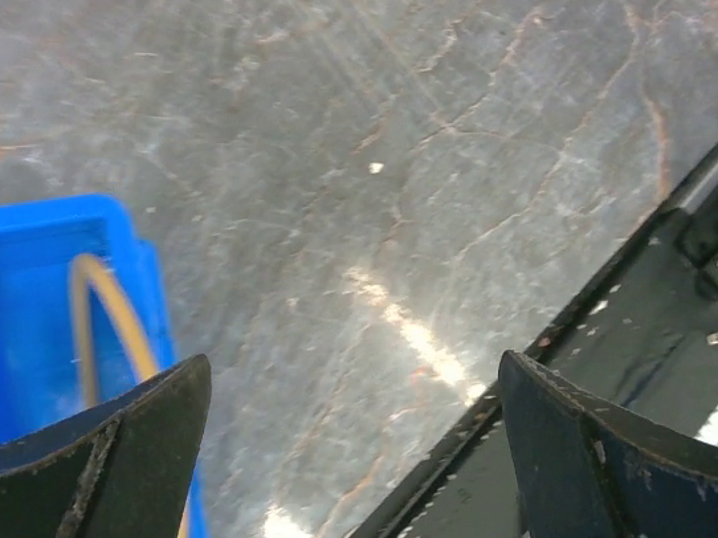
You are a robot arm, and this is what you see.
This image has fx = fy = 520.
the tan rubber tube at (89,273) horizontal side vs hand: Left
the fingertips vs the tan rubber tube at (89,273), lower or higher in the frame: Lower
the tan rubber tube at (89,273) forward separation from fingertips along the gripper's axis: 6.4 centimeters
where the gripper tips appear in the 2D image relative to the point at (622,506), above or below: Above
